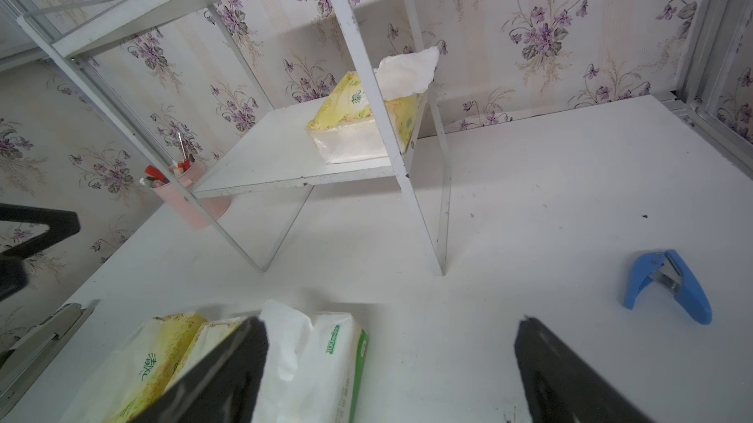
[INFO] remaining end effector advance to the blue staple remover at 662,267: 12.9 centimetres
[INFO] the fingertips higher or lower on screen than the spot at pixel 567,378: higher
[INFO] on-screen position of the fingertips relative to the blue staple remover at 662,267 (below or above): below
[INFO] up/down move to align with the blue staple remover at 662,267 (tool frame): 9.5 centimetres down
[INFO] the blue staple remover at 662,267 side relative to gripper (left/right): right
